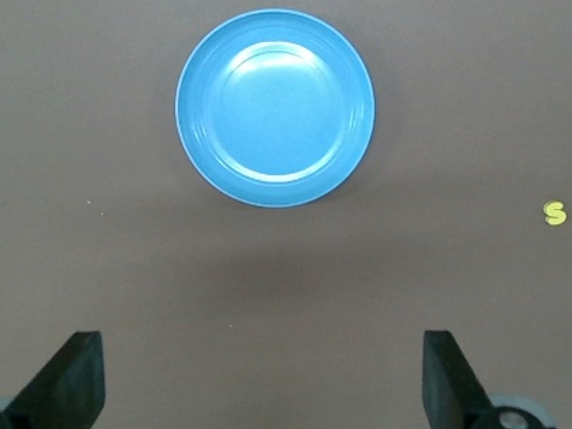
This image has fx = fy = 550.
Would a 10 cm slot accommodate the blue plate seen at (274, 96) widthwise?

No

